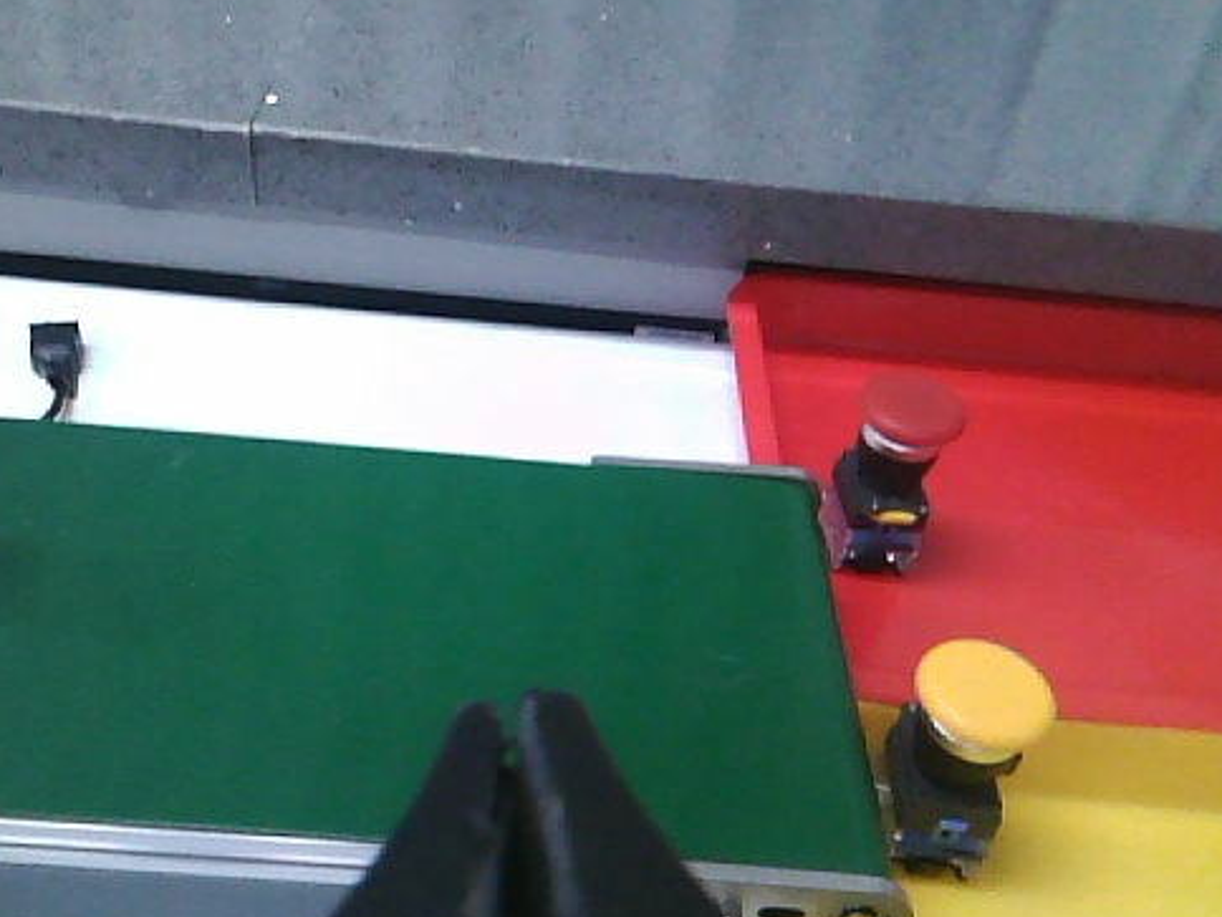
Prompt: is a 50 millimeters opening between the fingers too small for the red button? Write 1 for yes and 0 for no.
Response: 0

Prompt: The red tray near (x=1127, y=534): which way does the red button have to move to get there, right or left?
Response: right

